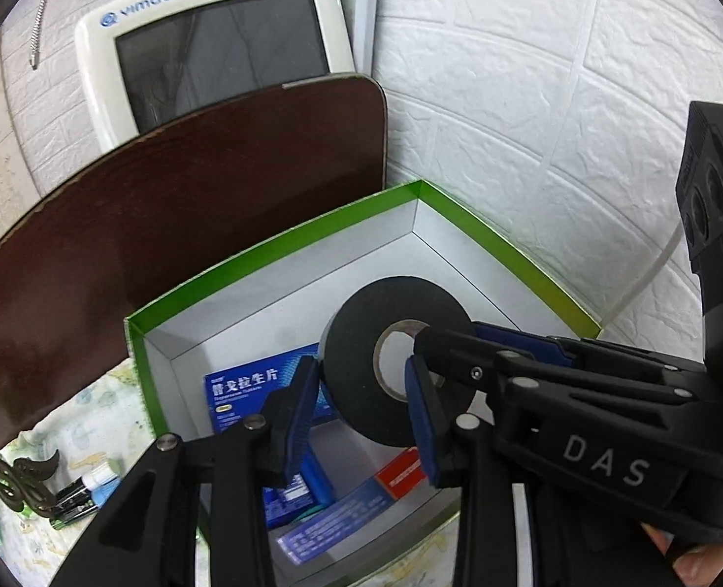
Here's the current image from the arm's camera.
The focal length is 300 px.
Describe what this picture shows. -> A black gripper reaches over an open box with green edges that has small packages inside, on a patterned tabletop near a white brick-textured wall.
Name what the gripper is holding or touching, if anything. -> The gripper appears to be holding a roll of black tape between its jaws.
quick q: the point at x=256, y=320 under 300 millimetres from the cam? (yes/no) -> yes
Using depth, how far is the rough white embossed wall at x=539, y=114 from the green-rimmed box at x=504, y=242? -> My estimate is 104 millimetres.
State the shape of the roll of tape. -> The roll of tape is round, like a ring with a hole in the middle.
